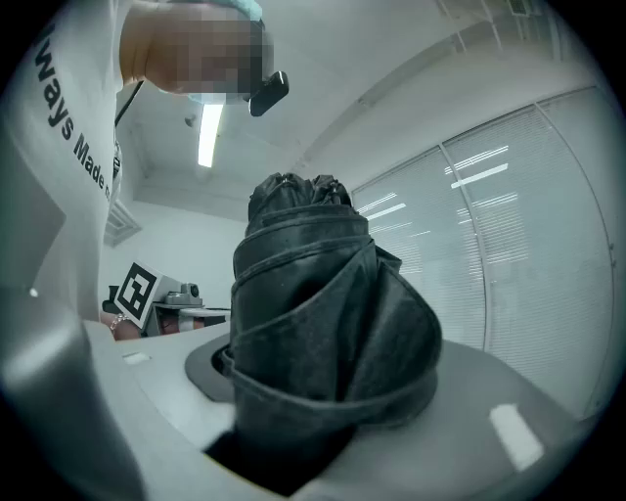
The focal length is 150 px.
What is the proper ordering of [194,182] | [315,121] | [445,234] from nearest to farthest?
[445,234] < [315,121] < [194,182]

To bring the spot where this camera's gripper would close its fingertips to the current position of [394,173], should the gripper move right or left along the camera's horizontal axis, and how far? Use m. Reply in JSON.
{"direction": "right", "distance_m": 1.105}

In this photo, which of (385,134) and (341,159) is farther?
(341,159)

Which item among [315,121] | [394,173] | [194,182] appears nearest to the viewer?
[394,173]

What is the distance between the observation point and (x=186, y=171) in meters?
2.689

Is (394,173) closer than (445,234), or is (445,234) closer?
(445,234)

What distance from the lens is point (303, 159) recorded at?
3.091 metres

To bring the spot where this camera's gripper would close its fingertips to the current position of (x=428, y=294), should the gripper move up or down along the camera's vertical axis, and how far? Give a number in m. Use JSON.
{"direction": "down", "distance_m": 0.426}

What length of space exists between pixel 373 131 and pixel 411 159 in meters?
1.015

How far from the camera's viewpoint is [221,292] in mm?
2945

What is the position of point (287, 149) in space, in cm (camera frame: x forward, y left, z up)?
(281.5, 57.5, 214.4)

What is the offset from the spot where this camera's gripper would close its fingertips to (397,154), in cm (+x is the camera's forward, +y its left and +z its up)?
(155.3, -115.2, 134.4)

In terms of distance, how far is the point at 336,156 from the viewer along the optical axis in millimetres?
2678

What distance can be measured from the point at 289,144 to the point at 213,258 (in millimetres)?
3015

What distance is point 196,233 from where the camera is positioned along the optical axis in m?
2.878

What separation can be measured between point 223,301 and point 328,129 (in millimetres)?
4244

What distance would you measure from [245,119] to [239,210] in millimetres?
2134

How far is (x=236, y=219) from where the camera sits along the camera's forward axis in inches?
135.69

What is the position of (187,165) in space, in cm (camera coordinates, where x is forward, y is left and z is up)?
(255.6, 295.5, 193.5)

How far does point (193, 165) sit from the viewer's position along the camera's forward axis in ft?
8.572

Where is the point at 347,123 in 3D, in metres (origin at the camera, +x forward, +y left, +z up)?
(2.305, -0.652, 2.397)

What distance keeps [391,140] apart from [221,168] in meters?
3.598

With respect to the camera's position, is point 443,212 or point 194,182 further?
point 194,182

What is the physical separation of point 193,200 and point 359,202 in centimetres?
376.1

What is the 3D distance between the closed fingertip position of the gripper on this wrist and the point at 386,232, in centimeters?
197.3

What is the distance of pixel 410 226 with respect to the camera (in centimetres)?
154.6

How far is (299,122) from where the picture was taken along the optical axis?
2.262m
